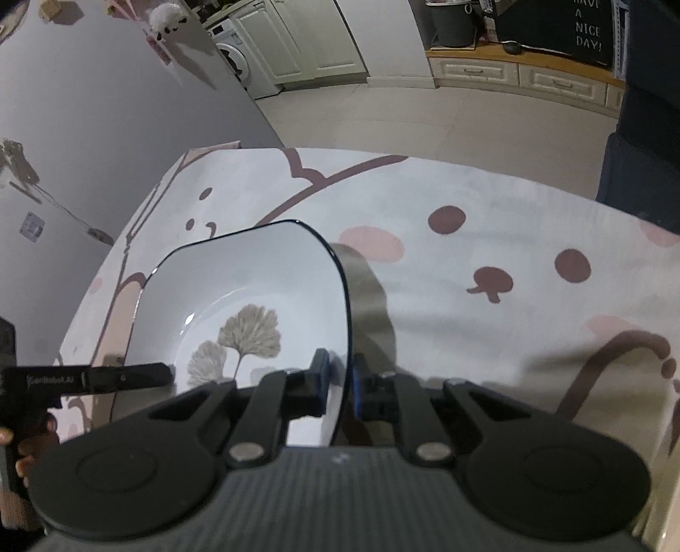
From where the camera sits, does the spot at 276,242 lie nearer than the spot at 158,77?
Yes.
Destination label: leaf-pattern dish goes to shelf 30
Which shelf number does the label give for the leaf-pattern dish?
Shelf 30
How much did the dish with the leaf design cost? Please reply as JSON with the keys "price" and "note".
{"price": null, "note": "The photo can't show what the dish cost."}
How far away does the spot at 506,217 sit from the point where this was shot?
20.6 cm.
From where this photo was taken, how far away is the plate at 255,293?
20.6 cm.
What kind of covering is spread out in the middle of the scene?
A white cloth with cartoon animal faces
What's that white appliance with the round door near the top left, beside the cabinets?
It looks like a front-loading washing machine.
